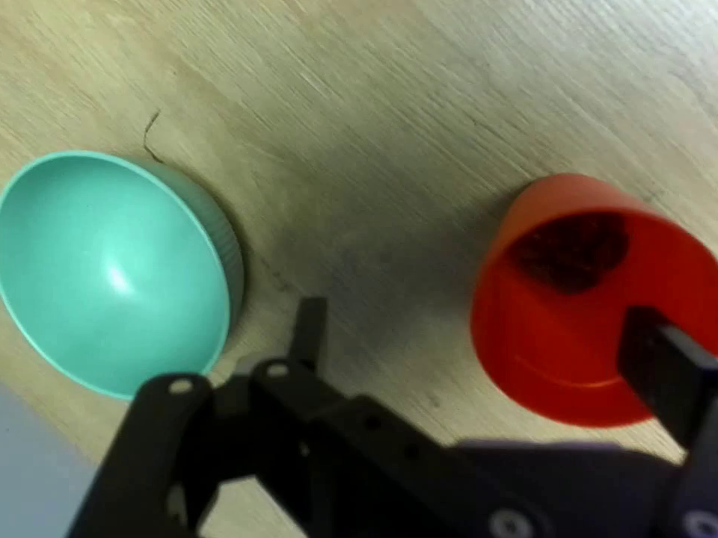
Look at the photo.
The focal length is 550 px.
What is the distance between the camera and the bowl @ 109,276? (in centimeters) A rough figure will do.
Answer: 37 centimeters
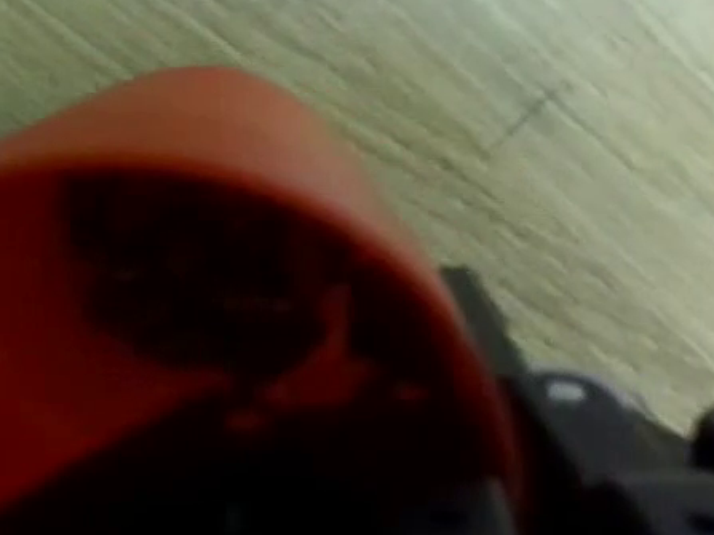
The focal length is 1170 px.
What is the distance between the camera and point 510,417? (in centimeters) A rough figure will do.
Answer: 13 centimeters
